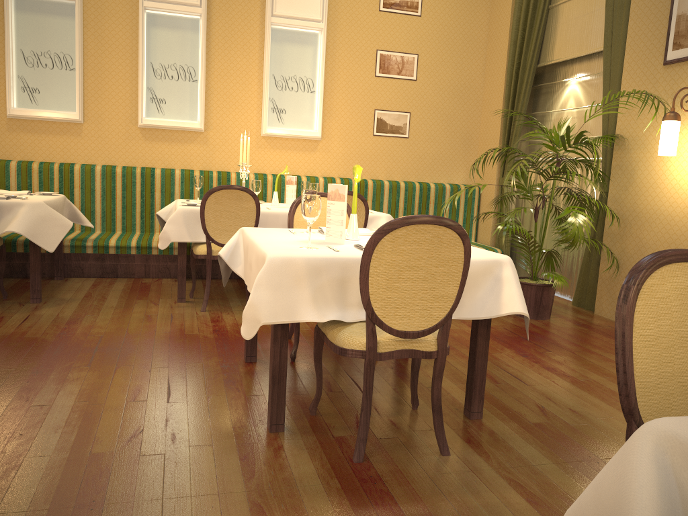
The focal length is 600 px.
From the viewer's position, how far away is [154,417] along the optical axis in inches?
101

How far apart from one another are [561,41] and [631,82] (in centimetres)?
132

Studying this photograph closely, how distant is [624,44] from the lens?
489cm

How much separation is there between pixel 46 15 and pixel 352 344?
5328mm

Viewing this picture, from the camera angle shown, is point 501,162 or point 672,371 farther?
point 501,162

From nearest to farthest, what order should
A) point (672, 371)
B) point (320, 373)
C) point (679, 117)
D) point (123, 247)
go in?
1. point (672, 371)
2. point (320, 373)
3. point (679, 117)
4. point (123, 247)

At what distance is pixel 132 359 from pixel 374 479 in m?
1.74

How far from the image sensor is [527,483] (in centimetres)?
218

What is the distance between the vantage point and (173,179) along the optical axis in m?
6.12

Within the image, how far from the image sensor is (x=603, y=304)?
505 centimetres

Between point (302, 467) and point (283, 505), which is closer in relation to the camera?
point (283, 505)

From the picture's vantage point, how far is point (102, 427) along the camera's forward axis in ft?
7.99

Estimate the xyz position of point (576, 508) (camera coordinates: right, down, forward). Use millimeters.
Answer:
(379, 407, 970)

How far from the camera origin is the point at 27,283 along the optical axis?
200 inches

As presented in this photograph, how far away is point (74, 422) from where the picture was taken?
97.0 inches

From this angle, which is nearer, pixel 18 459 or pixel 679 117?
pixel 18 459

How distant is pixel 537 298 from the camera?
4761 millimetres

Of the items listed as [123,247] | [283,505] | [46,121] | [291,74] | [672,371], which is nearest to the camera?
[672,371]

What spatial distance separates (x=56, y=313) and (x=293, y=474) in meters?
2.75

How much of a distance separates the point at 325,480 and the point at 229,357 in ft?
4.77

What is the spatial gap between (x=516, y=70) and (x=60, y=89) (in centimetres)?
470

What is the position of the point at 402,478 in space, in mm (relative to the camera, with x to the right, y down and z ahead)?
(213, 800, 2161)

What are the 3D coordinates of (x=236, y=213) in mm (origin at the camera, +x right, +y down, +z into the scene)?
(-793, -326, 4409)
